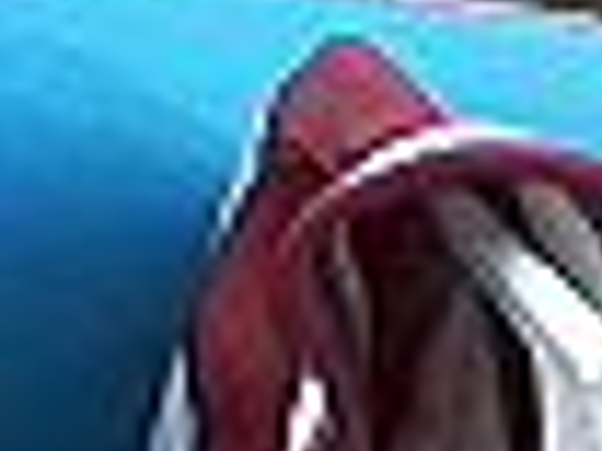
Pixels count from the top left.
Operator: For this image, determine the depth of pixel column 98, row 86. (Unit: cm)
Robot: 39
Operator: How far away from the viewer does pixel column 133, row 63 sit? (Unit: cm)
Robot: 40
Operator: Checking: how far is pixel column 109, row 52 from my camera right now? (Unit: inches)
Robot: 16
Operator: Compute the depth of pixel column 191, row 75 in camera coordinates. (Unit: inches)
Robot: 17
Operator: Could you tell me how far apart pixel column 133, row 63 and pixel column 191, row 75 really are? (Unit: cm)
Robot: 3
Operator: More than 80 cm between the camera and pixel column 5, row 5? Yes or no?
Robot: No.
